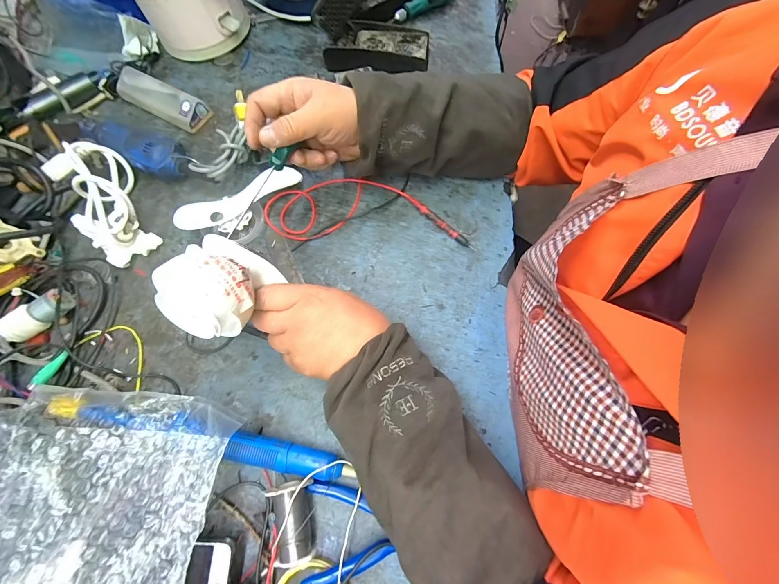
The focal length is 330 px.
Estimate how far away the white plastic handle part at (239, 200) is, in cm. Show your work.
Endpoints: (175, 226), (300, 172)
Physical size ≈ 17.8 cm
Size in pixels = sqrt((300 - 175)^2 + (226 - 172)^2) = 136 px
Distance from the camera = focal length * physical size / size in pixels = 330 * 17.8 / 136 = 43.2 cm
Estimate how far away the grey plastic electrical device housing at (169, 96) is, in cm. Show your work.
Endpoints: (118, 77), (206, 122)
Physical size ≈ 15.4 cm
Size in pixels = sqrt((206 - 118)^2 + (122 - 77)^2) = 99 px
Distance from the camera = focal length * physical size / size in pixels = 330 * 15.4 / 99 = 51.3 cm
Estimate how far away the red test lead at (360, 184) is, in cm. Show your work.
Endpoints: (264, 218), (449, 224)
Physical size ≈ 24.4 cm
Size in pixels = sqrt((449 - 264)^2 + (224 - 218)^2) = 185 px
Distance from the camera = focal length * physical size / size in pixels = 330 * 24.4 / 185 = 43.5 cm
